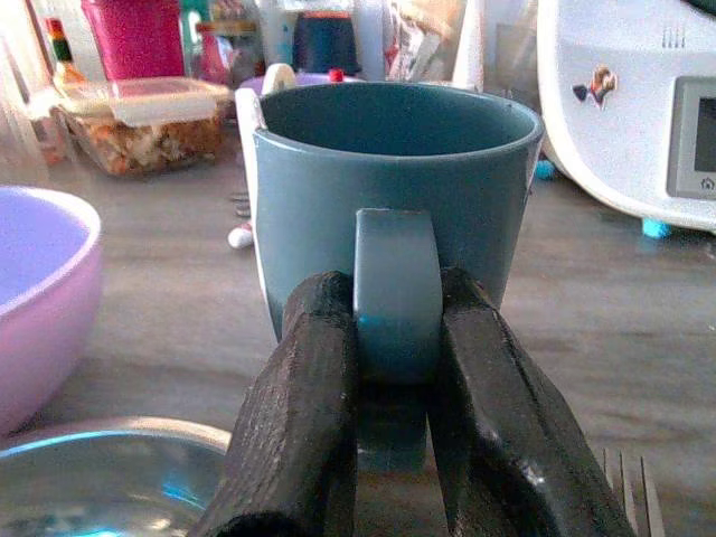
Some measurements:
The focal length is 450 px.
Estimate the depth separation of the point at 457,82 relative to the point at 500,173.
38.8 centimeters

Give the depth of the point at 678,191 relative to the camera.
26.6 centimeters

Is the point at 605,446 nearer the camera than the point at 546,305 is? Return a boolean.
true

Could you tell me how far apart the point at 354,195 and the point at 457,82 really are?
44.5 centimeters

